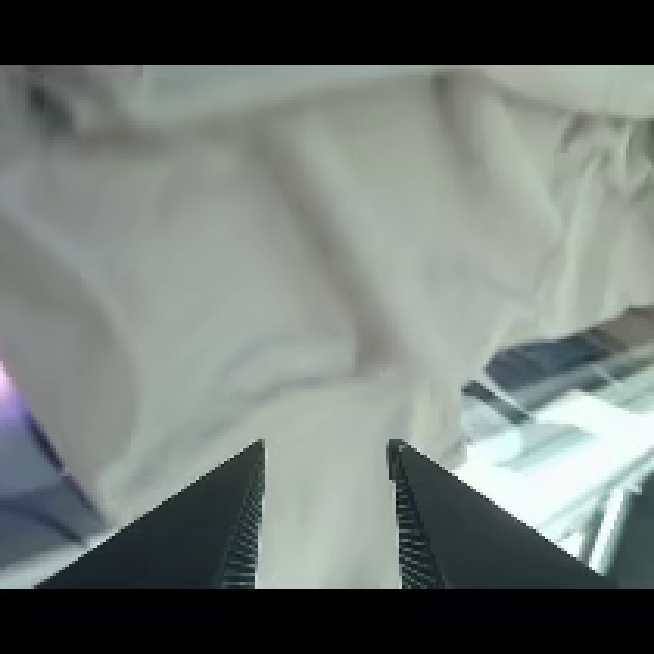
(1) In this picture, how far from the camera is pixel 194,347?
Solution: Depth: 29.1 centimeters.
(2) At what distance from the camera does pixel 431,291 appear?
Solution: Maybe 39.3 centimeters.
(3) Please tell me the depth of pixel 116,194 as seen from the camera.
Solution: Looks like 24.5 centimeters.
